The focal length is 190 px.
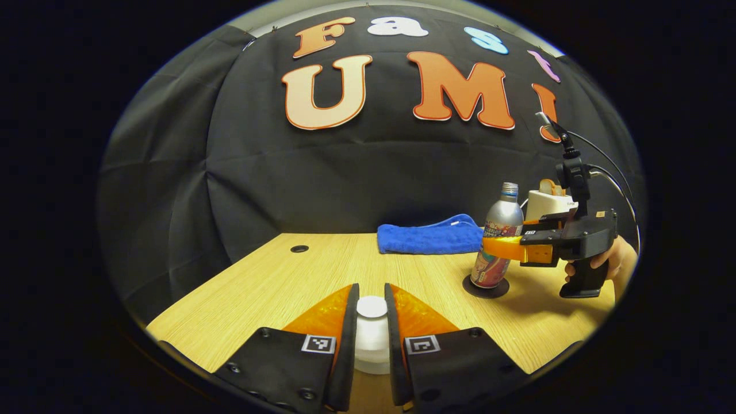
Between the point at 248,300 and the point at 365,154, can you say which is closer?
the point at 248,300

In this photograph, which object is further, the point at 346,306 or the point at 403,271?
the point at 403,271

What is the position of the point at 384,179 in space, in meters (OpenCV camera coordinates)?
(0.051, -0.117, 0.589)

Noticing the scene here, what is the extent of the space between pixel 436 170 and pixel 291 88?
611 millimetres

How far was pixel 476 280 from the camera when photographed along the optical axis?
269 mm

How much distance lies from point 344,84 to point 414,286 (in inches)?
27.04

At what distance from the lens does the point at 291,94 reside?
19.12 inches

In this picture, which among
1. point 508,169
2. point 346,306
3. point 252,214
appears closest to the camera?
point 346,306

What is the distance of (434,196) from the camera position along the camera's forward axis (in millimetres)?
583

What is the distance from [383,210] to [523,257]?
497 millimetres

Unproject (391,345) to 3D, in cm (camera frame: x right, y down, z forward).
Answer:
(1.1, 7.2, 6.5)

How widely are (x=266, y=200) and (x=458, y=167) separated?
688mm

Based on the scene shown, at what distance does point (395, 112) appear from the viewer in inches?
19.58

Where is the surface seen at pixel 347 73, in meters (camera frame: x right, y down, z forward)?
(-0.075, -0.528, 0.453)

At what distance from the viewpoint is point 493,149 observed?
1.470ft

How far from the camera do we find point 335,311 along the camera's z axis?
0.10 meters

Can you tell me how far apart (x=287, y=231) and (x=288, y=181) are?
227 millimetres

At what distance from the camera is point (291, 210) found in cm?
64.0

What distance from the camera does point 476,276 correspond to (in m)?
0.27

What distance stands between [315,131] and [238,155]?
321mm

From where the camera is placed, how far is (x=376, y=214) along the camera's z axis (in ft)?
2.09

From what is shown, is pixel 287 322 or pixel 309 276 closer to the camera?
pixel 287 322

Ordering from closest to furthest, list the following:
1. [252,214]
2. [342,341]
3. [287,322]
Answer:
[342,341] < [287,322] < [252,214]
